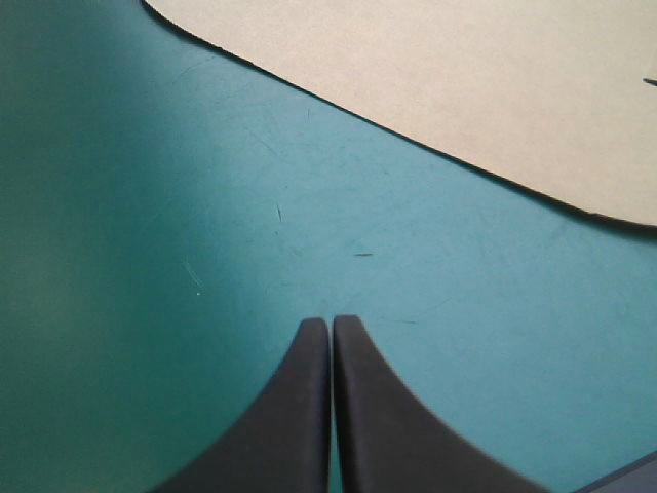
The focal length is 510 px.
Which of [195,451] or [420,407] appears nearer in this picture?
[420,407]

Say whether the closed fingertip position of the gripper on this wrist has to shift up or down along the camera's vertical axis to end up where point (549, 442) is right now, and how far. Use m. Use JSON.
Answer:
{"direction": "down", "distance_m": 0.066}

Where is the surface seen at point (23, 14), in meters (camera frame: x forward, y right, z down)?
(0.354, -0.208, -0.143)

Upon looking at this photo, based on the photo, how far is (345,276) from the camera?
264 mm

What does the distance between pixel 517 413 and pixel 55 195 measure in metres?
0.27

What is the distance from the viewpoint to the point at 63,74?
329 mm

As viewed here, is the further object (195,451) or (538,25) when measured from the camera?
(538,25)

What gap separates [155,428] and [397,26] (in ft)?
0.93

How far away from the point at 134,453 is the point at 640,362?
0.24 metres

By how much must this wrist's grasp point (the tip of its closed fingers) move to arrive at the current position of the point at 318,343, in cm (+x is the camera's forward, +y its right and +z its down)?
(-1.9, -0.3, -0.7)

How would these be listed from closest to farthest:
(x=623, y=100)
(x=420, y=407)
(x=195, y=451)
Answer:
(x=420, y=407), (x=195, y=451), (x=623, y=100)

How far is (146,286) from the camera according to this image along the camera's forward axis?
262mm

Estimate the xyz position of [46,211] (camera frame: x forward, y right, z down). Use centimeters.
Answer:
(28.3, -15.3, -0.6)

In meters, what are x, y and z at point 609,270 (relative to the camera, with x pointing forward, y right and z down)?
(0.264, 0.146, 0.025)

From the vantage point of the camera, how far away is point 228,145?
30.3 cm

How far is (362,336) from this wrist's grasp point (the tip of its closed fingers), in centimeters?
1.9

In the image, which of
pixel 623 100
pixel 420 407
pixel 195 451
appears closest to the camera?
pixel 420 407

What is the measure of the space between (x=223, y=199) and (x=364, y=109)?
10.4cm

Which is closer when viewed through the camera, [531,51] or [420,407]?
[420,407]

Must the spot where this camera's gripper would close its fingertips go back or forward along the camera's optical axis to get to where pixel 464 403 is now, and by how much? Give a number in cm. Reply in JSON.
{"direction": "forward", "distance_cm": 11.4}

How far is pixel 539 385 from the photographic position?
237 mm

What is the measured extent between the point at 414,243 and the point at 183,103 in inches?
6.60

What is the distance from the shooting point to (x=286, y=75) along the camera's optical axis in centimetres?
32.8

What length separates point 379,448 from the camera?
67mm

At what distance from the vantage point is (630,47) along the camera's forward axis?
0.33 metres

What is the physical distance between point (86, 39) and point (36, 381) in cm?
22.4

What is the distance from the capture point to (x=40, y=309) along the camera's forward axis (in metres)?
0.26
